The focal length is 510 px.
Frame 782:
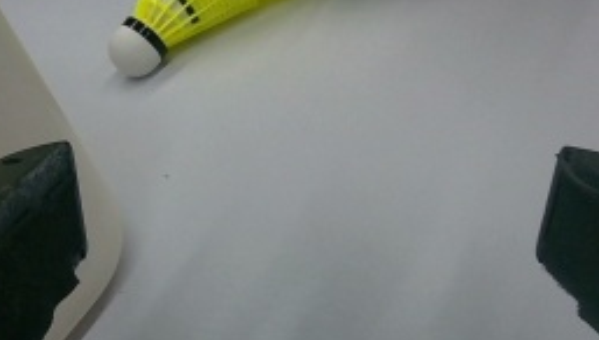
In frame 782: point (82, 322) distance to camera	163mm.
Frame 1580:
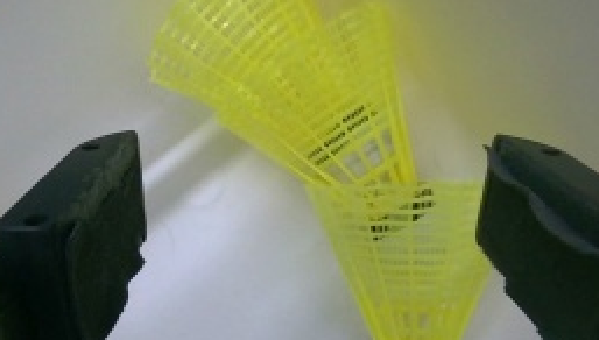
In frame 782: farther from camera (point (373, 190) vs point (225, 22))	Point (225, 22).
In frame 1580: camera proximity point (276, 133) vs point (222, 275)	Point (276, 133).
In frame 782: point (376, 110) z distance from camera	212mm.
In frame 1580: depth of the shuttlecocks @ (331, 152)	160mm.
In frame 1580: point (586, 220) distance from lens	85mm.
